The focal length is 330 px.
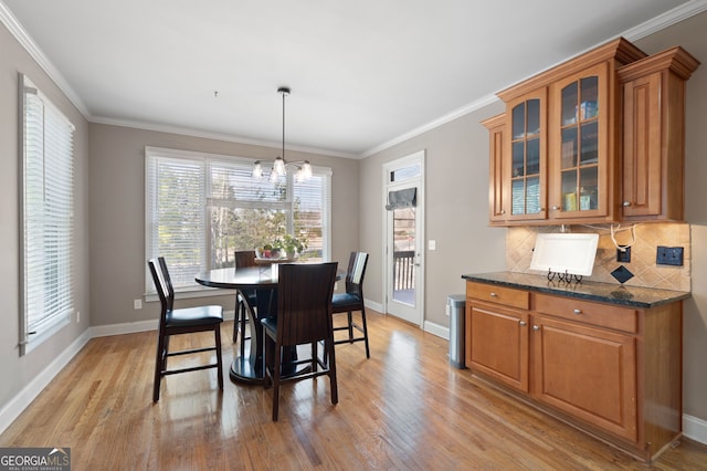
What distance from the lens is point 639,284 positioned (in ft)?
7.59

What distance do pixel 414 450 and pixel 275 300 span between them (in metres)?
1.56

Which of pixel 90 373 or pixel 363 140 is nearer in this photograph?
pixel 90 373

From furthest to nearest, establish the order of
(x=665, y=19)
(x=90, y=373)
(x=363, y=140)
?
(x=363, y=140) → (x=90, y=373) → (x=665, y=19)

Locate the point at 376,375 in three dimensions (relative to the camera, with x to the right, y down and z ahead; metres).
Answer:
(0.20, 1.25, 2.98)

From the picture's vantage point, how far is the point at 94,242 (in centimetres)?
406

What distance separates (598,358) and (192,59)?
3642mm

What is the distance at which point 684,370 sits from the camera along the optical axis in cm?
211

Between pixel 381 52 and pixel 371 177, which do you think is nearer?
pixel 381 52

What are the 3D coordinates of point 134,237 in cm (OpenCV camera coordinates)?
(-281, 2, 426)

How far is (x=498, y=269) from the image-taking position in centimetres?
334

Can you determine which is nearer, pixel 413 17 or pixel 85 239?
pixel 413 17

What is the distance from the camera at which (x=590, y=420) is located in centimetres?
204

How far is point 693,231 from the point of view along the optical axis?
2.09 metres

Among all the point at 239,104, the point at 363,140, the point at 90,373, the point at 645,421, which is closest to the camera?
the point at 645,421

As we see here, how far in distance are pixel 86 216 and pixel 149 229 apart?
655 mm

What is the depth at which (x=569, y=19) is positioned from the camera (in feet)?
7.29

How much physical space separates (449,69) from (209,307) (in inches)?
118

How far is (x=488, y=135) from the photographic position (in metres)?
3.39

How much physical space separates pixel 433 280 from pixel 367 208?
1925mm

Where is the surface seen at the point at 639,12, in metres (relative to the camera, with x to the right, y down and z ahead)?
(1.85, -1.44, 2.15)

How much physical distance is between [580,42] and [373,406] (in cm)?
311

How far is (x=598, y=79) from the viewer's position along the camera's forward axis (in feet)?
7.25
